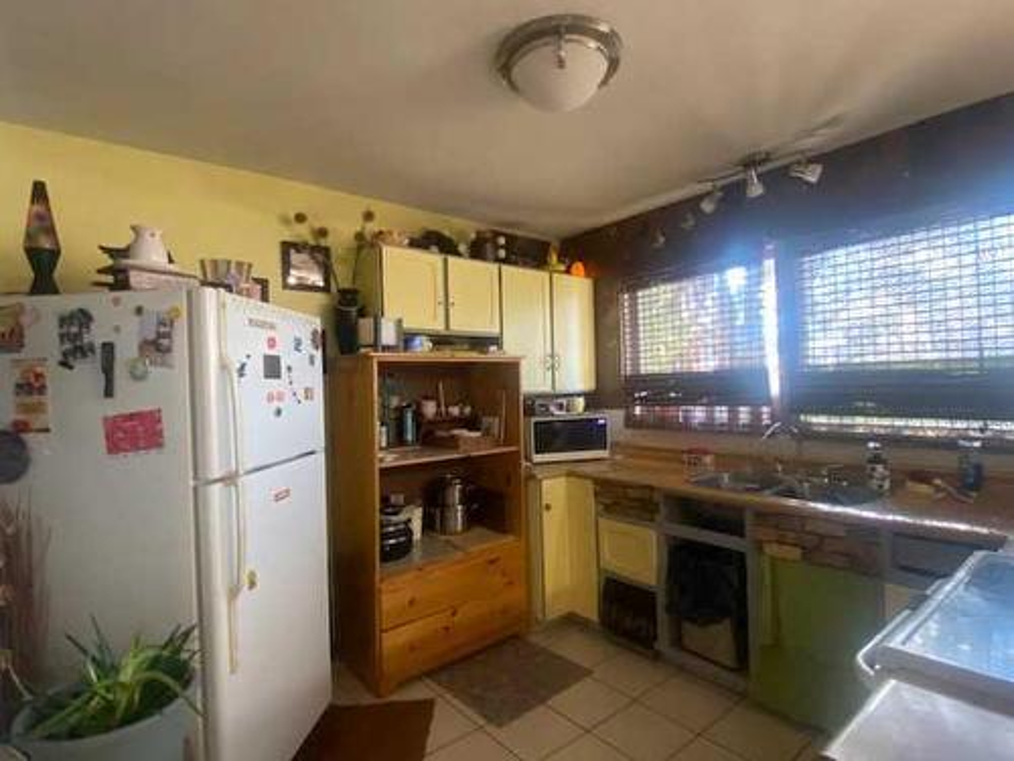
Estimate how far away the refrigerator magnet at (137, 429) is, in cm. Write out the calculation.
Edges: (103, 436), (164, 428)
Physical size ≈ 17.6 cm
Apparent size = √((164 - 103)² + (436 - 428)²) = 62 px
Focal length ≈ 520 px
Depth = focal length × physical size / apparent size = 520 × 17.6 / 62 = 147.6 cm
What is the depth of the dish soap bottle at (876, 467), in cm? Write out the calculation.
Edges: (874, 440), (881, 494)
Physical size ≈ 22.8 cm
Apparent size = √((881 - 874)² + (494 - 440)²) = 54 px
Depth = focal length × physical size / apparent size = 520 × 22.8 / 54 = 219.6 cm
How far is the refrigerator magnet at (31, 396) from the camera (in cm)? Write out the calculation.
Edges: (29, 358), (31, 433)
Physical size ≈ 21.5 cm
Apparent size = √((31 - 29)² + (433 - 358)²) = 75 px
Depth = focal length × physical size / apparent size = 520 × 21.5 / 75 = 149.1 cm
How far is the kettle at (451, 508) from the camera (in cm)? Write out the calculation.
Edges: (451, 473), (451, 535)
Physical size ≈ 33.3 cm
Apparent size = 535 - 473 = 62 px
Depth = focal length × physical size / apparent size = 520 × 33.3 / 62 = 279.3 cm
